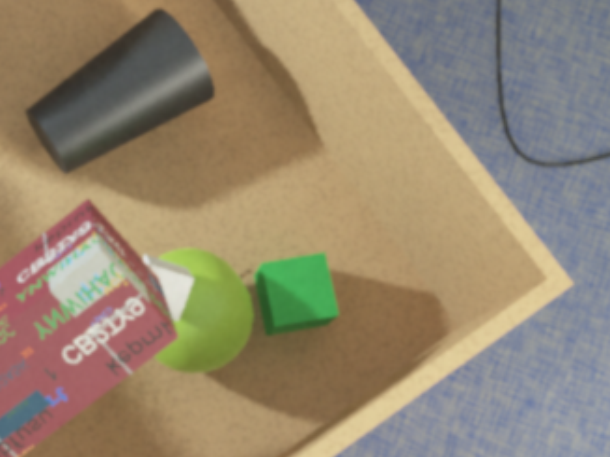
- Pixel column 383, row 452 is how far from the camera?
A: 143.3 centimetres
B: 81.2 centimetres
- B
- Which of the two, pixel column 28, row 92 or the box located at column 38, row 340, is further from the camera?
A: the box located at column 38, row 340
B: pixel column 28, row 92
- B
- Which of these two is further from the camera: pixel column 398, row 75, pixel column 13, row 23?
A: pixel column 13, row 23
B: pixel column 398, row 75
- A
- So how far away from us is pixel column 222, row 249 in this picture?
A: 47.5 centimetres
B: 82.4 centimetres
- B
